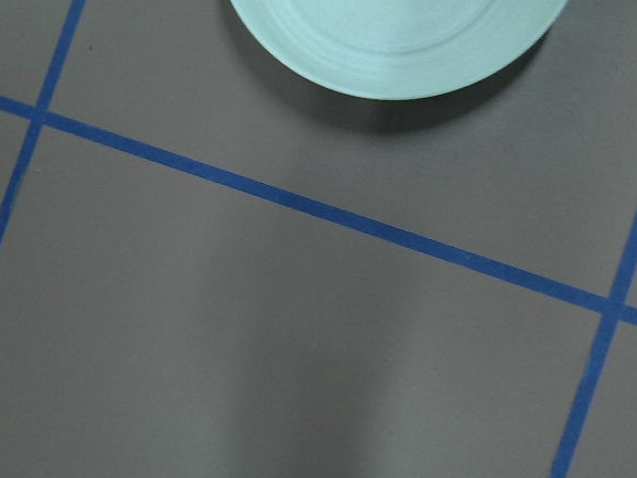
**Question:** Quick one: depth of the spot at pixel column 252, row 80?
(A) 34.6 centimeters
(B) 21.2 centimeters
**Answer:** A

**Question:** Less than 20 centimeters between the lens and the spot at pixel column 380, row 24?
(A) No
(B) Yes
**Answer:** A

**Question:** What's the distance from my viewpoint to the spot at pixel column 444, row 167?
(A) 33.1 centimeters
(B) 13.6 centimeters
(C) 21.2 centimeters
(D) 51.8 centimeters
**Answer:** A

**Question:** Tell me the distance between the spot at pixel column 378, row 121 and the spot at pixel column 510, row 272.
(A) 5.8 centimeters
(B) 13.0 centimeters
(C) 8.6 centimeters
(D) 19.5 centimeters
**Answer:** B

**Question:** Tell me how far into the scene the spot at pixel column 510, row 272 sits, measured from the camera.
(A) 23.2 centimeters
(B) 45.6 centimeters
(C) 32.5 centimeters
(D) 64.0 centimeters
**Answer:** C

**Question:** Determine whether the spot at pixel column 24, row 166 is located at a distance greater than 70 centimeters from the camera.
(A) Yes
(B) No
**Answer:** B

